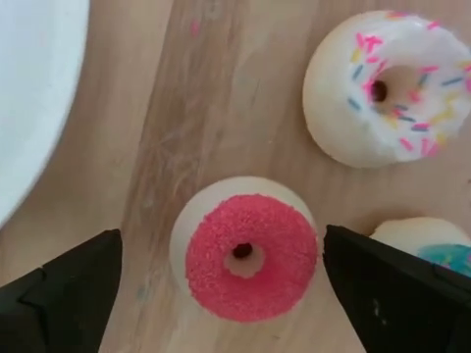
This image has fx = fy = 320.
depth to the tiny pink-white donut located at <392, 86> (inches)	4.1
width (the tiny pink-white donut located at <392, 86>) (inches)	1.9
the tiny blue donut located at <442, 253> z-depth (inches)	4.1
